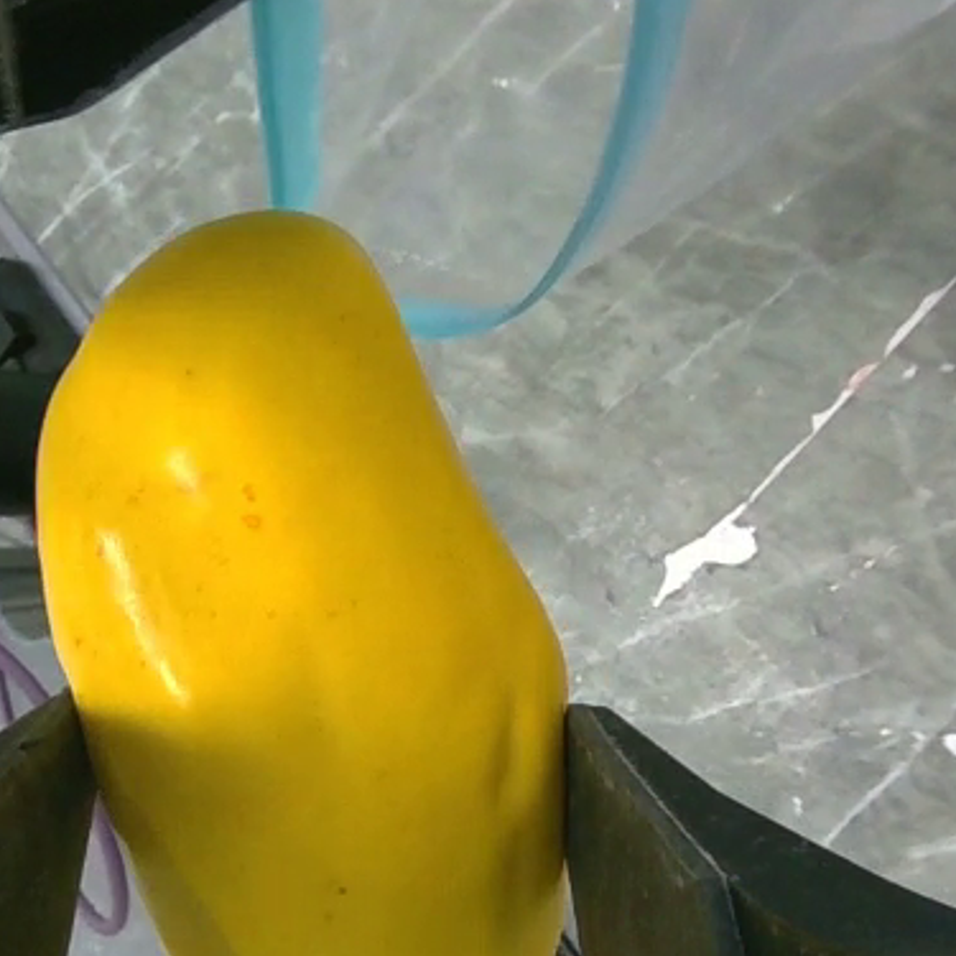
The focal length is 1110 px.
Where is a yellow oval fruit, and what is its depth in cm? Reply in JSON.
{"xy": [302, 633], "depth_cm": 12.5}
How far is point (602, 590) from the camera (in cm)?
34.3
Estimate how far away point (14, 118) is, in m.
0.14
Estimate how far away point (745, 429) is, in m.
0.31
